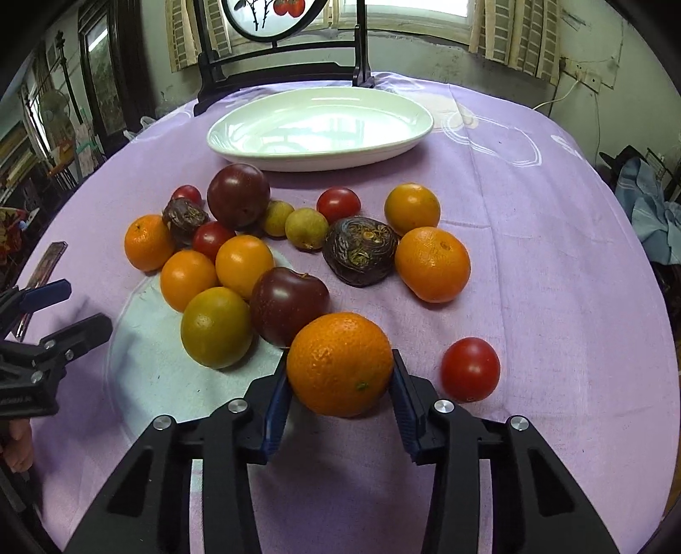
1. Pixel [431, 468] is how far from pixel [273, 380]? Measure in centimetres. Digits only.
8.4
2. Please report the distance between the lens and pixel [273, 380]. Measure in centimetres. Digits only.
9.2
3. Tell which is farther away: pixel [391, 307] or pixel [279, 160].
pixel [279, 160]
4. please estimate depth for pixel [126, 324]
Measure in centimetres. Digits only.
14.3
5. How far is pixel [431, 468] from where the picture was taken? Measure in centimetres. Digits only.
9.7
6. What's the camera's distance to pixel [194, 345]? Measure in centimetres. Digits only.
10.9
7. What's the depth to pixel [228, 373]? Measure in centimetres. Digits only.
12.7
